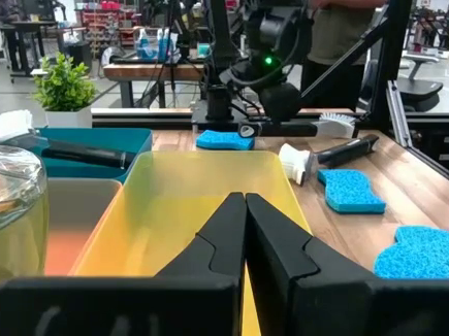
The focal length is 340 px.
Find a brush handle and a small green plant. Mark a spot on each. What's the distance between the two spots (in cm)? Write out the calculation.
Brush handle: at (61, 150), depth ≈ 47.5 cm
Small green plant: at (65, 94), depth ≈ 69.9 cm
Gap across the image ≈ 15.5 cm
Depth gap = 69.9 - 47.5 = 22.4 cm
Total distance = sqrt(gap across the image^2 + depth gap^2) = sqrt(15.5^2 + 22.4^2) = 27.2 cm
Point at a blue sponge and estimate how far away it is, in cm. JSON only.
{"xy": [435, 254], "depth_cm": 35.3}
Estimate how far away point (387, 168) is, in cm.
60.2
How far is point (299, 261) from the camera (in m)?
0.064
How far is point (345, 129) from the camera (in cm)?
74.7
